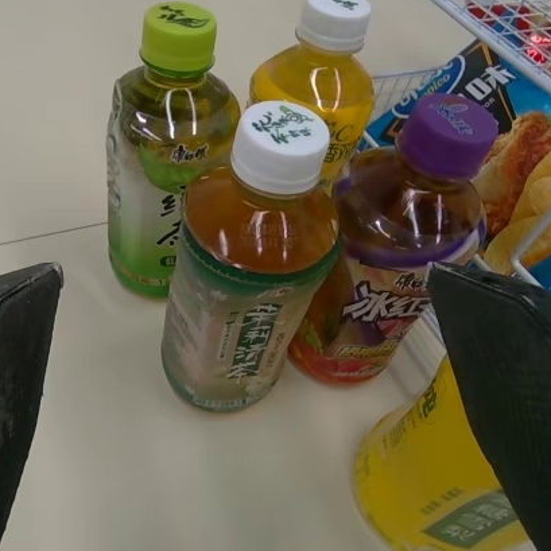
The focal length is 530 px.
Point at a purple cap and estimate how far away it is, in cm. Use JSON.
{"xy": [447, 134], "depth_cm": 17.5}
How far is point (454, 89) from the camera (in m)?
0.315
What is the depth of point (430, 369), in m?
0.278
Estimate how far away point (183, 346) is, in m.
0.226
